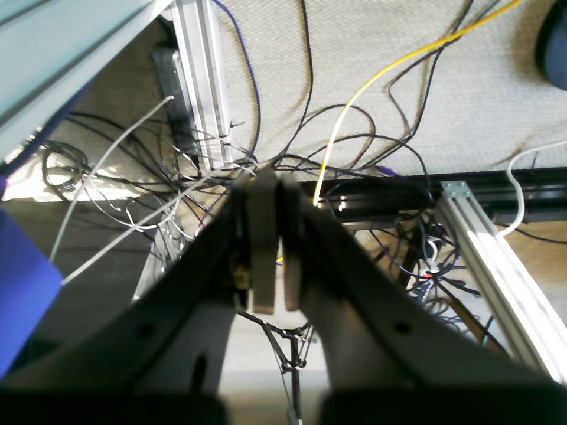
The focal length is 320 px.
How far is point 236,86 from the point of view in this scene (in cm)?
62.5

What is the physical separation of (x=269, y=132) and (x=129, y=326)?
66.8 cm

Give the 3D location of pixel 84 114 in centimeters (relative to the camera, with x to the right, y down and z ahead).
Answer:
(-41.0, -20.1, 65.4)

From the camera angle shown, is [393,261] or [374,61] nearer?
[374,61]

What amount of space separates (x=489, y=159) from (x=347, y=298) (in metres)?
0.83

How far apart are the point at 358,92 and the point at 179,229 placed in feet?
1.79

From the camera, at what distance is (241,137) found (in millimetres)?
709

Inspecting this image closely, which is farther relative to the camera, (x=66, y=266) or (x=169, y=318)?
(x=66, y=266)

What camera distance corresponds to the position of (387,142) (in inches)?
28.24

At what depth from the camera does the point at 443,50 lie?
1.917 feet

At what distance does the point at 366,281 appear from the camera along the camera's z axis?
0.07 m

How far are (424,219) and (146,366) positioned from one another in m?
0.87

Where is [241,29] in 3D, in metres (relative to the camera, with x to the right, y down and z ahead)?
(-0.072, -0.315, 0.555)

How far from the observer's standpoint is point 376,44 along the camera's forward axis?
22.71 inches

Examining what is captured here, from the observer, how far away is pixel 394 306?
0.07 meters

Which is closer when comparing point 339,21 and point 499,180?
point 339,21

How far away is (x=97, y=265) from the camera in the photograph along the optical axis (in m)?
0.77
